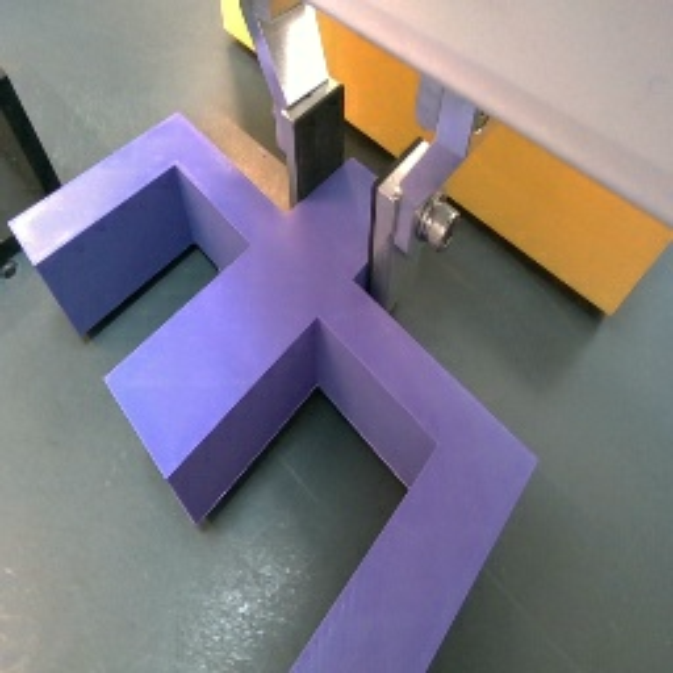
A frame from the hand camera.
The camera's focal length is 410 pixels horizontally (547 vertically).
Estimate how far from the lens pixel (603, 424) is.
14.7 centimetres

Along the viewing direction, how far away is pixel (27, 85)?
22.0 centimetres

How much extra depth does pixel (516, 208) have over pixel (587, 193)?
2.2 centimetres

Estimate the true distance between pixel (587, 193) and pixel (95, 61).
25.3 centimetres

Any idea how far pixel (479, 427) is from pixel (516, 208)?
8.3 centimetres

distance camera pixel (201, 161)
16.4 centimetres

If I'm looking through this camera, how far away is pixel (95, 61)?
23.1 centimetres

